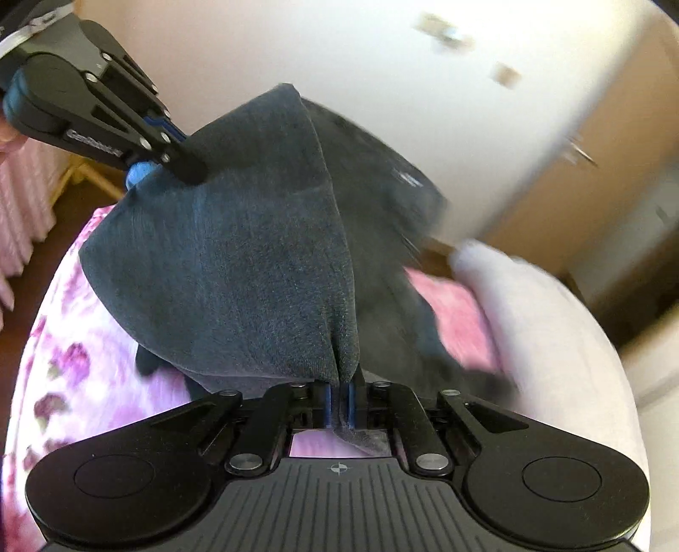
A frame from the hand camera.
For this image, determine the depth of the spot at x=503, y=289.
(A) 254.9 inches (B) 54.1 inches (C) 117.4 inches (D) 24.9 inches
(D)
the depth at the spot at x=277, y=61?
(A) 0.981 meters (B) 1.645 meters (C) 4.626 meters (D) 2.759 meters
(A)
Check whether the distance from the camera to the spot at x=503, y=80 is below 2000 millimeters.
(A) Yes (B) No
(A)
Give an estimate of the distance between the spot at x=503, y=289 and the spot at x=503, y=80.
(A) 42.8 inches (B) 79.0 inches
(A)
